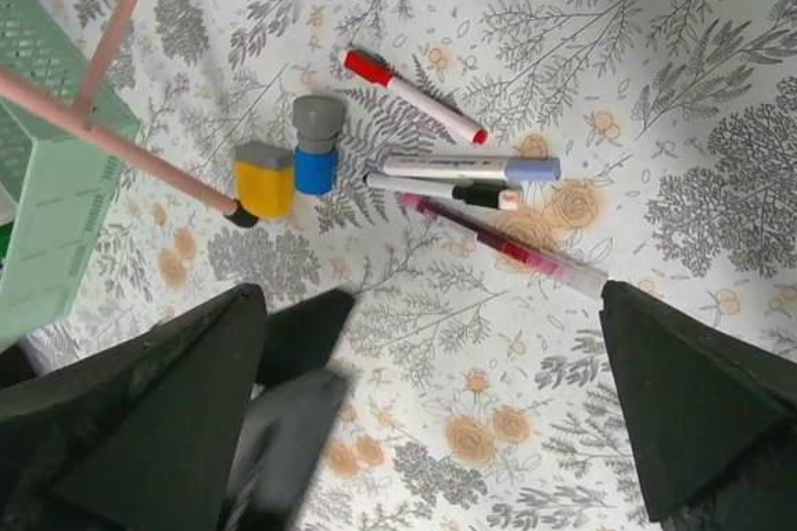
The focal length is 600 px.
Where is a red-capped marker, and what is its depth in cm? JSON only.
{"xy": [374, 72], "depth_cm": 37.8}
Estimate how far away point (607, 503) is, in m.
0.403
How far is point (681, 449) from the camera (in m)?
0.102
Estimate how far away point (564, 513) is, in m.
0.425
